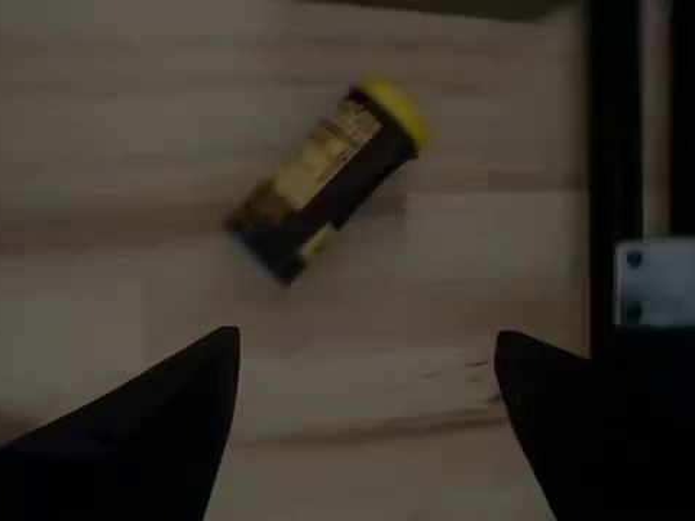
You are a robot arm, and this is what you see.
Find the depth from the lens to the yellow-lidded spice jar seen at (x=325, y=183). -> About 23.0 cm.
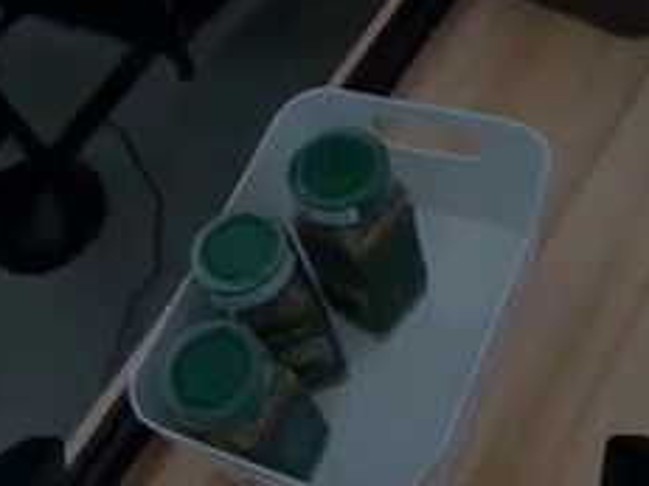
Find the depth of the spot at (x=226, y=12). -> About 190.8 cm.
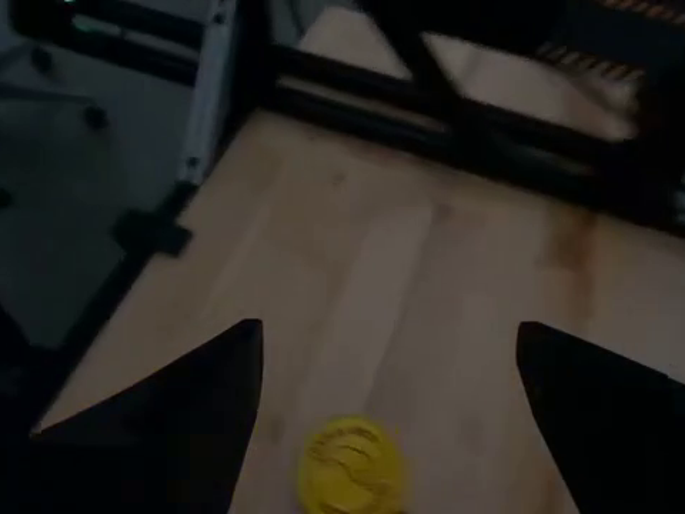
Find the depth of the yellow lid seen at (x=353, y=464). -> About 20.0 cm.
